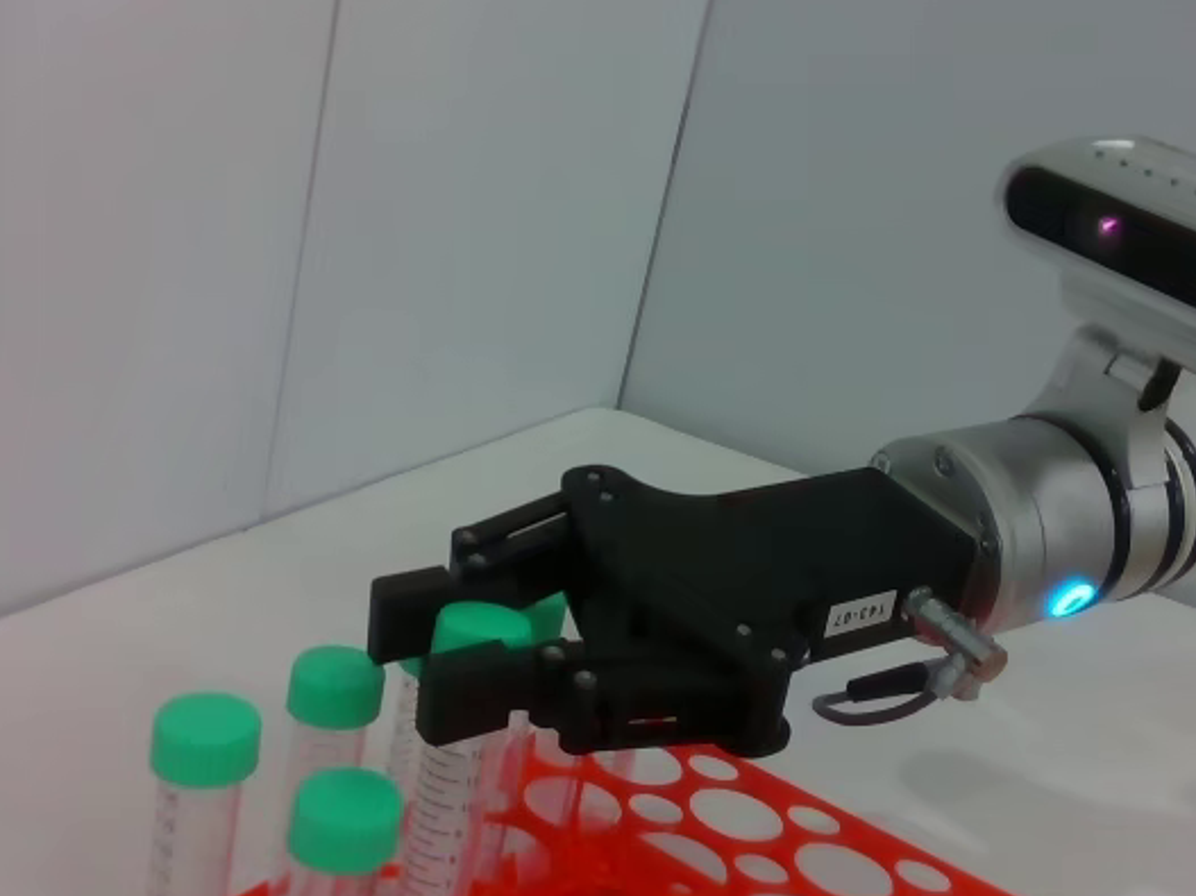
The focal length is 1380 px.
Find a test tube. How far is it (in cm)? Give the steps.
Pixel: (348, 806)
Endpoints: (289, 878), (374, 893)
Size in the image = √((374 - 289)² + (893 - 878)²) = 86 px
Real size ≈ 1.6 cm
Depth = focal length · real size / size in the image = 1380 · 1.6 / 86 = 25.7 cm
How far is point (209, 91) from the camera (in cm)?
54.6
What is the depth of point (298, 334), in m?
0.646
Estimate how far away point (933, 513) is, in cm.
37.0
